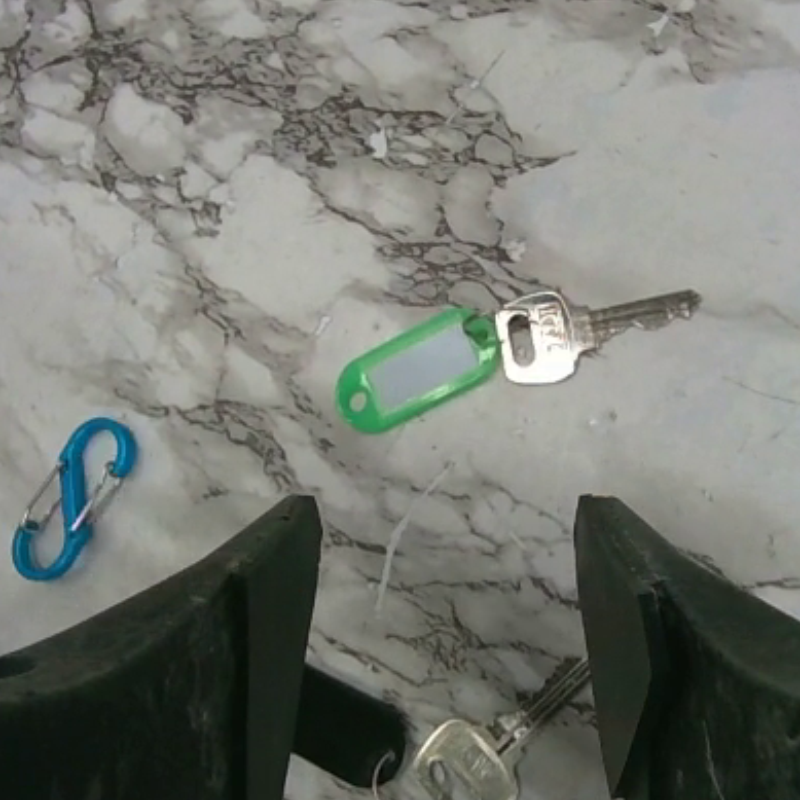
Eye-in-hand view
**Question:** An arrow drawn on the photo from the blue clip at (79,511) to the green-tagged key at (441,356) points which way horizontally, right or left?
**Answer:** Right

**Question:** Should the camera pan left to bring the blue clip to the centre of the shot?
**Answer:** Yes

**Question:** Cropping away the lower part of the picture bit by bit, which of the bare metal key at (546,334) or the blue clip is the last to remain?
**Answer:** The bare metal key

